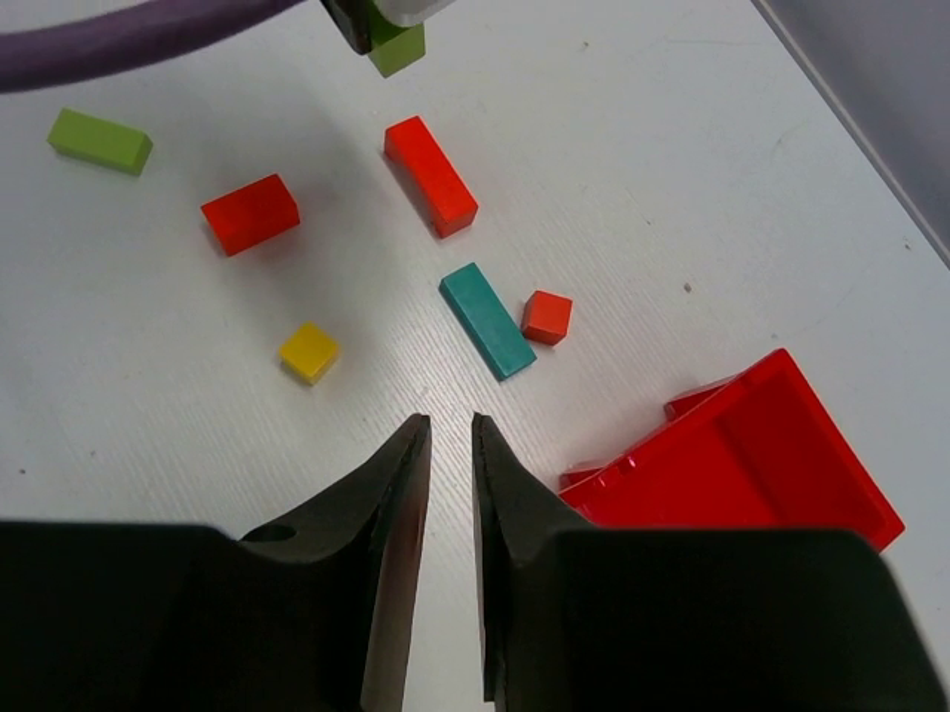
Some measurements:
Query: In this picture, the lime bar at 83,137 is left of the gripper or right?
Result: Left
Query: How far left or right of the fingertips is the yellow cube?
Result: 9 centimetres left
Query: Forward distance along the approach axis, fingertips to the teal bar at 466,289?
Result: ~19 centimetres
Query: How far forward along the gripper's axis does the yellow cube sit relative to the gripper's fingertips?
Result: ~13 centimetres
